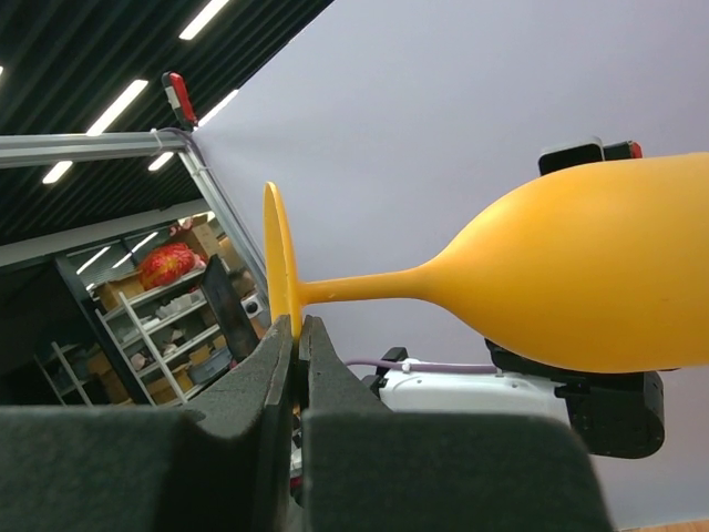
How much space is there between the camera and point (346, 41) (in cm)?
75.3

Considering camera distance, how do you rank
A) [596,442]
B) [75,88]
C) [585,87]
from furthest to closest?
[75,88]
[585,87]
[596,442]

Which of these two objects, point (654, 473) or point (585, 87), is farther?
point (654, 473)

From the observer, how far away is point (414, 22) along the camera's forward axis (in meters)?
0.71

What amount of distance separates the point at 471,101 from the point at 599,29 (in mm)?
179

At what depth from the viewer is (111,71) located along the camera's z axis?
8.087ft

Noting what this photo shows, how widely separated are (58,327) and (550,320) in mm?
4866

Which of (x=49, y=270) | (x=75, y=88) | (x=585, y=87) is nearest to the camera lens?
(x=585, y=87)

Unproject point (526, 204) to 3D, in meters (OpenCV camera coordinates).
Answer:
(0.059, -0.021, 0.168)

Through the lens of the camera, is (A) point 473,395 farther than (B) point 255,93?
No

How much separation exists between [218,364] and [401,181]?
150.50 inches

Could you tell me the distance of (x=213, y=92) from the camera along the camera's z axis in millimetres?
3498

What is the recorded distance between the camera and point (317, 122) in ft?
2.65

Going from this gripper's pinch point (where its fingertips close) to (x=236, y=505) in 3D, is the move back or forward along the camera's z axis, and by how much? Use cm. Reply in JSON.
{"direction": "back", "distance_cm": 9.3}

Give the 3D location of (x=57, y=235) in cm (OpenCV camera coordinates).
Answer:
(-268.9, -27.5, 409.8)

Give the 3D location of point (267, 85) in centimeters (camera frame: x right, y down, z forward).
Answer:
(-15.3, -31.4, 82.0)

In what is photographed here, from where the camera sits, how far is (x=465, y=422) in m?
0.03

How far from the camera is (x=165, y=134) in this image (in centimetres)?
84.0

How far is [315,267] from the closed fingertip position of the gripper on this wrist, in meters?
0.74

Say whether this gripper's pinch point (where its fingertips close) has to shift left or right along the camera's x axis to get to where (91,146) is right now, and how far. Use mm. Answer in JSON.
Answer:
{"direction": "left", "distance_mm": 379}

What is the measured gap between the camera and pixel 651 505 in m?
0.79

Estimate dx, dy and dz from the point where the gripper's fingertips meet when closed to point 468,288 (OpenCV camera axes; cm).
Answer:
(5.5, -1.1, 1.6)

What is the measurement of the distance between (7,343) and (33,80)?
261.8cm

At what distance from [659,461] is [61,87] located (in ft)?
9.27

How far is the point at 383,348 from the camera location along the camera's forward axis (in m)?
0.88

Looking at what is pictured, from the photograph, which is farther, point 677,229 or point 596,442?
point 596,442

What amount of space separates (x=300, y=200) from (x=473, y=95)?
33.6 centimetres
